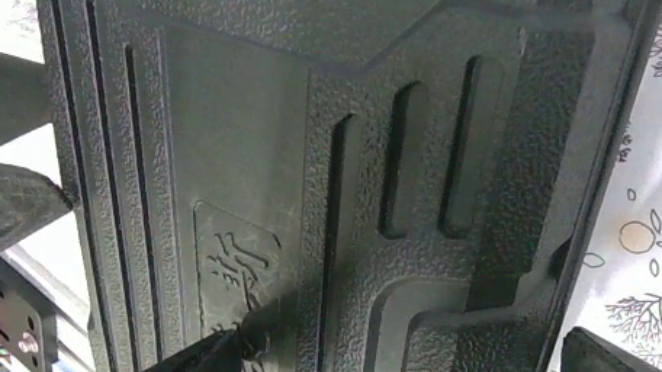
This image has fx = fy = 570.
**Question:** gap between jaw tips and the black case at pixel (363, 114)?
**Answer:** 6.7 cm

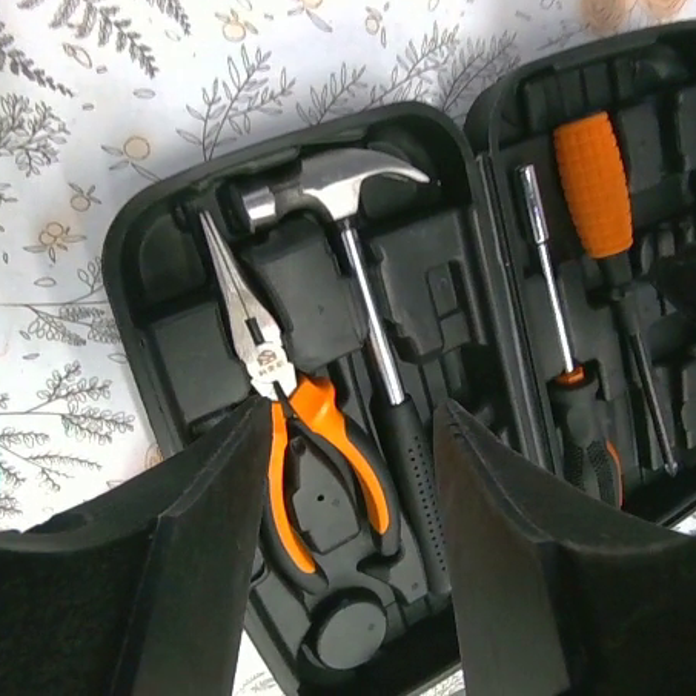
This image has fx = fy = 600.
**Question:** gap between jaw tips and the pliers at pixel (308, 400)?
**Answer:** 8.2 cm

